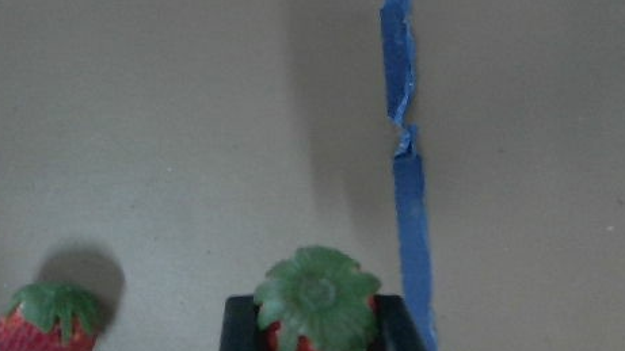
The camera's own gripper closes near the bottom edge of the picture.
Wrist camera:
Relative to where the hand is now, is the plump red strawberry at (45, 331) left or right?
left

